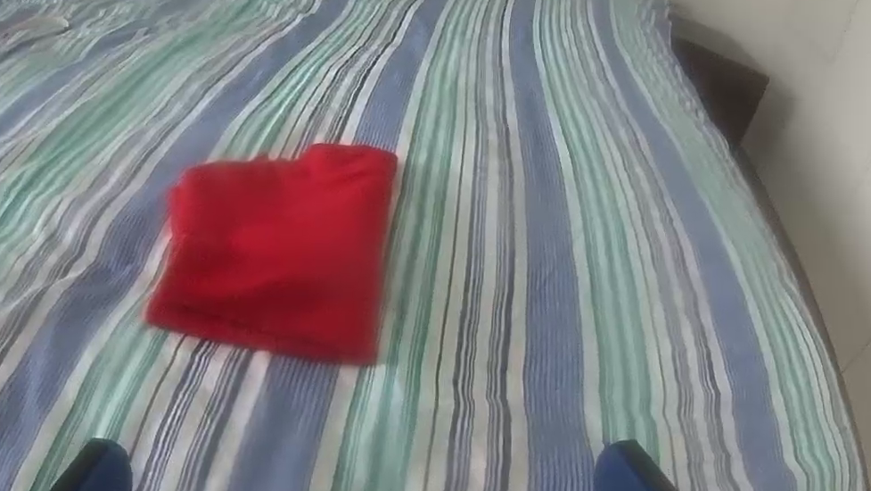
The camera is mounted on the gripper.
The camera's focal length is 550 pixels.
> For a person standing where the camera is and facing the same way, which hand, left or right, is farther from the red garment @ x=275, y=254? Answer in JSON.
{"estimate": "right"}
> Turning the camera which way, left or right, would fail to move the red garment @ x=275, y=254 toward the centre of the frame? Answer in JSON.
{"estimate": "right"}
